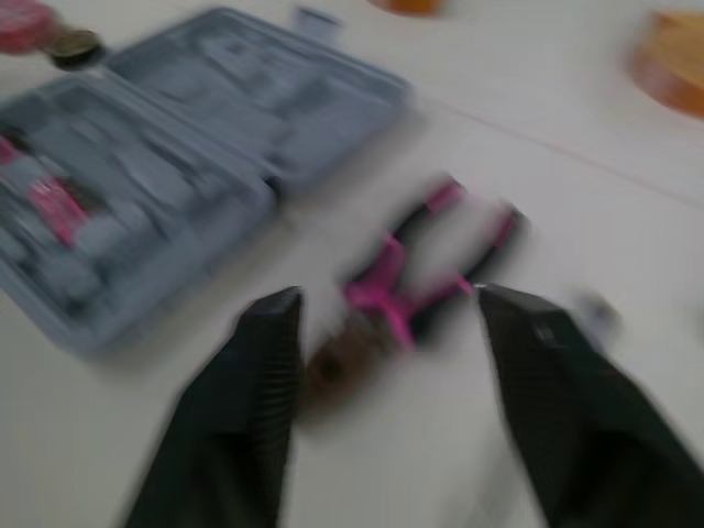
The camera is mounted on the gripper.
Q: I need to know which of point (385,354) and point (538,344) is farther from the camera.
A. point (385,354) B. point (538,344)
A: A.
Q: What's the depth to point (130,147)?
A. 57.2 centimeters B. 25.3 centimeters C. 38.1 centimeters D. 85.9 centimeters
A: B.
Q: Let me know whether point (363,314) is farther from the camera than 13 centimeters.
A. No B. Yes
A: B.
Q: What's farther from the viewpoint: point (34,35) or point (264,144)?
A. point (34,35) B. point (264,144)
A: A.
Q: Camera distance of point (374,228)?
A. 12.8 centimeters B. 23.3 centimeters
A: B.
